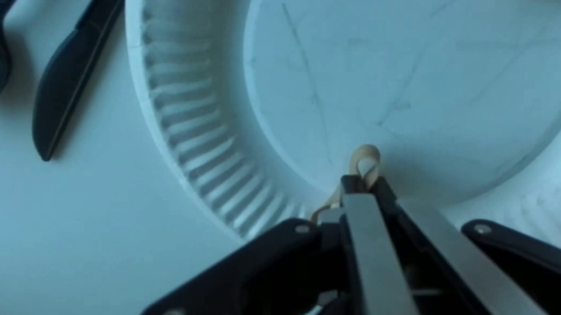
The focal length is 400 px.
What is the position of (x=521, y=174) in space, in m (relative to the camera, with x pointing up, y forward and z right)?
(-0.008, 0.179, 0.111)

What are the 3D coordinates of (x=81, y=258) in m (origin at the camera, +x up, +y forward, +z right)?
(-0.061, 0.246, -0.120)

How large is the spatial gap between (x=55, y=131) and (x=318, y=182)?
0.446ft

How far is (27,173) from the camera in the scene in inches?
8.80

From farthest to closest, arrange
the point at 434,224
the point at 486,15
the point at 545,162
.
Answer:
the point at 545,162, the point at 486,15, the point at 434,224

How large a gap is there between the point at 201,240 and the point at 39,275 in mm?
117

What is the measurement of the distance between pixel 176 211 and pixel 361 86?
120 millimetres

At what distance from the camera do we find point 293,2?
0.530 feet

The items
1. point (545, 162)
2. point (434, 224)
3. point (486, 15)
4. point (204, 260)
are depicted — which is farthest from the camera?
point (204, 260)

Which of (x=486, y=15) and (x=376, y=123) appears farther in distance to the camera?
(x=376, y=123)

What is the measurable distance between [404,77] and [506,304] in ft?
0.36

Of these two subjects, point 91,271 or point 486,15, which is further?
point 91,271

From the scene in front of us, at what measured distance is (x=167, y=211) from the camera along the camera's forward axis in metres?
0.22

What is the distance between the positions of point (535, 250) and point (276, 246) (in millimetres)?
72

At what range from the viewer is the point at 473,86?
0.541 ft

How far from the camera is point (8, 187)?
0.23 m

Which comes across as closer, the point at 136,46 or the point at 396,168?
the point at 136,46

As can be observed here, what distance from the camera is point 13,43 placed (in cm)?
19.0

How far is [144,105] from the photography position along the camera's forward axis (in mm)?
176

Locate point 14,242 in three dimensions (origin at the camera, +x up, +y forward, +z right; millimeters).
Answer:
(-52, 248, -162)

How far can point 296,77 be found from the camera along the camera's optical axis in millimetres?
175

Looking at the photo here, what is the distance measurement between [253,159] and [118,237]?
3.95 inches

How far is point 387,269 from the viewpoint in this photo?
93 millimetres
